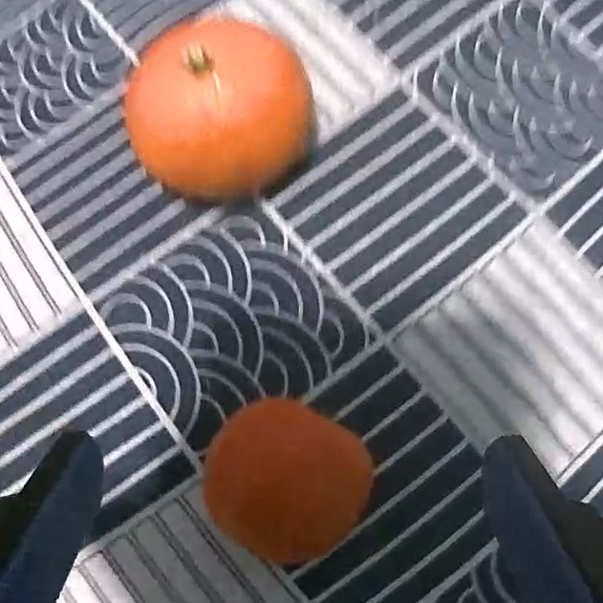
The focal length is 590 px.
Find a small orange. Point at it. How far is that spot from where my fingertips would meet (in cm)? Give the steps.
Where the fingertips would meet: at (294, 451), depth ≈ 12.9 cm
Small orange: at (285, 475), depth ≈ 14.1 cm
Forward = object depth - fingertip depth = 14.1 - 12.9 = 1.2 cm
Right of the fingertips ≈ -0.2 cm
Down from the fingertips ≈ 0.9 cm
Total distance = sqrt(forward^2 + right^2 + down^2) = sqrt(1.2^2 + (-0.2)^2 + 0.9^2) = 1.5 cm
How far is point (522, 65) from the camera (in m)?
0.210
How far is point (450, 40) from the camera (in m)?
0.214
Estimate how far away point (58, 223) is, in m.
0.212
